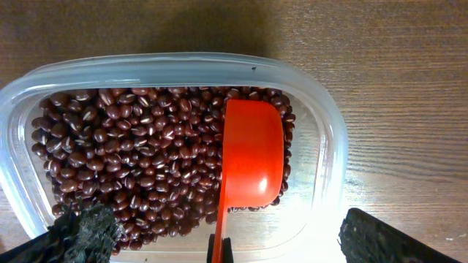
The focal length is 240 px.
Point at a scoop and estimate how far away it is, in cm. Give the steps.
Position in the image: (252, 141)
Edges: (222, 180), (280, 186)
Apparent span = √((280 − 222)² + (186 − 180)²) = 58 px
Real span ≈ 2.8 cm
Distance = focal length × real span / apparent span = 240 × 2.8 / 58 = 11.6 cm
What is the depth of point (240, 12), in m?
0.15
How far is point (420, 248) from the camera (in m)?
0.06
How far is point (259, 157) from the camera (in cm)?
11.0
